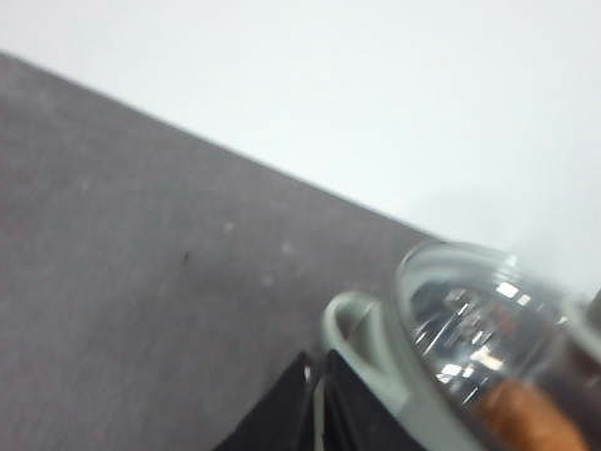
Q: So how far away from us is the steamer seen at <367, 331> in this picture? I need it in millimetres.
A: Roughly 318 millimetres
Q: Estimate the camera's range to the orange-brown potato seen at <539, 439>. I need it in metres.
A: Roughly 0.33 metres
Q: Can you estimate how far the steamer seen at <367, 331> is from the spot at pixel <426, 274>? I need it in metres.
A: Roughly 0.08 metres
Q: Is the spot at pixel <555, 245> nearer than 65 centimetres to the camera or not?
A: No
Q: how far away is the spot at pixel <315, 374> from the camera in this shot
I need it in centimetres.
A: Roughly 12 centimetres
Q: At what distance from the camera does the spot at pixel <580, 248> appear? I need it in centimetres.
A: Roughly 85 centimetres
